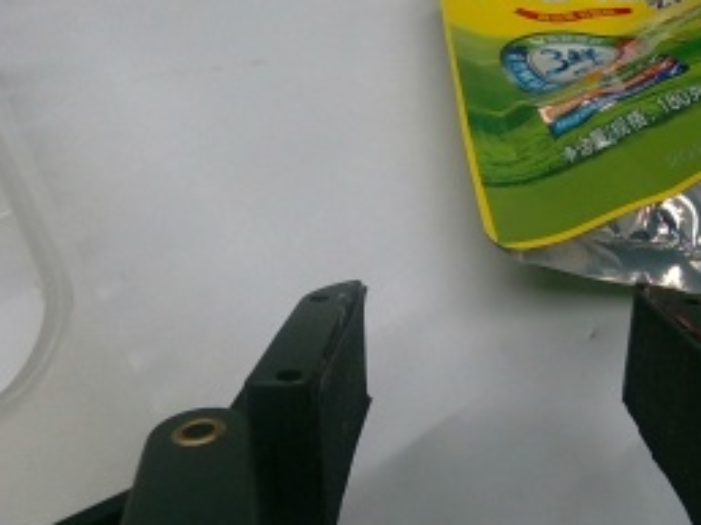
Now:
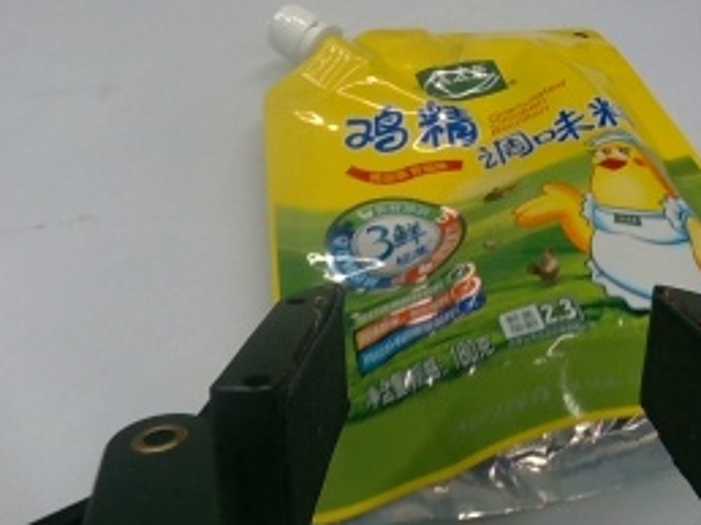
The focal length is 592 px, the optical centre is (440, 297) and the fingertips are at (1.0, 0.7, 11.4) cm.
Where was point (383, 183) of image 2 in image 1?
[552, 21]
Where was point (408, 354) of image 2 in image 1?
[608, 112]
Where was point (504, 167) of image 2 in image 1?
[679, 4]
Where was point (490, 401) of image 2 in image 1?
out of view
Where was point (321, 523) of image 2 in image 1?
[508, 249]
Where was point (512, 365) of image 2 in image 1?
out of view
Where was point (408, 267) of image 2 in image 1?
[589, 73]
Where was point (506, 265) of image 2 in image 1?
out of view
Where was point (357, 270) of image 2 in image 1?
[534, 79]
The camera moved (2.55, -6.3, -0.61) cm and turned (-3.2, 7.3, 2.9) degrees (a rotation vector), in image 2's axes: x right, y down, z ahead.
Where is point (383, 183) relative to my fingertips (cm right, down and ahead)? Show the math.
In image 1: (552, 21)
Lens distortion: small
Corrected for the turn = (552, 21) rotated by (3.2, -7.3, -2.9) degrees = (462, -20)
Disparity in y = -20 - 183 = -203 px
Pixels from centre = -20 - 297 = -317 px
Depth = (focal length * move down - pixels from centre * move ahead) / disparity = (592 * (-6.3) - (-317) * (-0.61)) / (-203) = (-3729.6 - 193.37) / (-203) = -3922.97 / (-203) = 19.3 cm
Right of the camera = (x - centre x) * depth / focal length = (383 - 440) * 19.3 / 592 = -1.9 cm
Down from the camera = (y - centre y) * depth / focal length = (183 - 297) * 19.3 / 592 = -3.7 cm
From the fingertips = (right, down, depth) - fingertips = (-1.9, -3.7, 19.3) - (1.0, 0.7, 11.4) = (-2.9, -4.4, 7.9) cm
If I closed now, would that point be between the fingertips? no
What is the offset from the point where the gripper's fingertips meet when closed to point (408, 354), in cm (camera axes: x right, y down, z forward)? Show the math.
In image 1: (608, 112)
Lens distortion: small
Corrected for the turn = (608, 112) rotated by (3.2, -7.3, -2.9) degrees = (521, 74)
Disparity in y = 74 - 354 = -280 px
Pixels from centre = 74 - 297 = -223 px
Depth = (focal length * move down - pixels from centre * move ahead) / disparity = (592 * (-6.3) - (-223) * (-0.61)) / (-280) = (-3729.6 - 136.03) / (-280) = -3865.63 / (-280) = 13.8 cm
Right of the camera = (x - centre x) * depth / focal length = (408 - 440) * 13.8 / 592 = -0.7 cm
Down from the camera = (y - centre y) * depth / focal length = (354 - 297) * 13.8 / 592 = 1.3 cm
From the fingertips = (right, down, depth) - fingertips = (-0.7, 1.3, 13.8) - (1.0, 0.7, 11.4) = (-1.7, 0.6, 2.4) cm
If I closed now, would that point be between the fingertips? no
